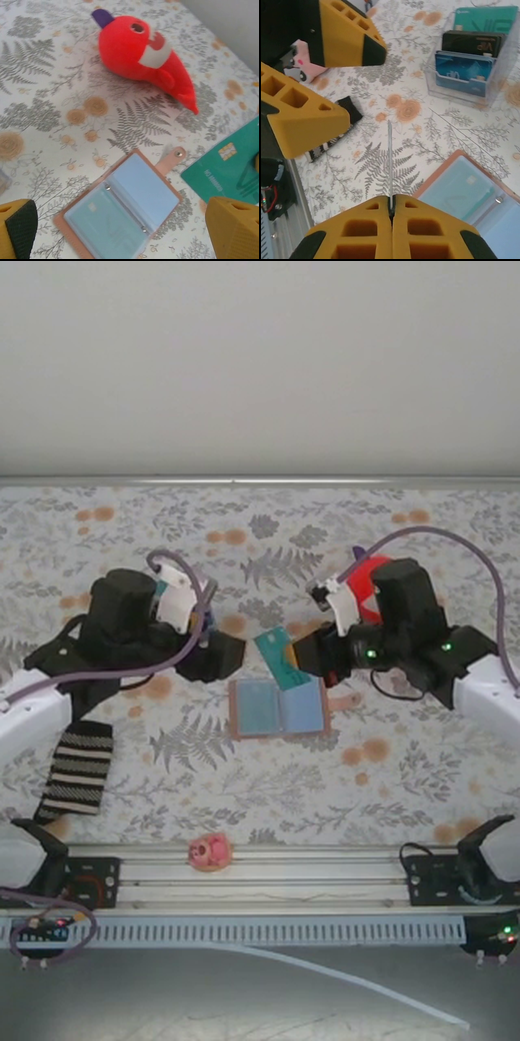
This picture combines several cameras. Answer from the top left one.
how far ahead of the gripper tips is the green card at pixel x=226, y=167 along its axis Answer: Roughly 32 mm.
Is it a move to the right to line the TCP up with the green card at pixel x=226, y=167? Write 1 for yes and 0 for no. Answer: 1
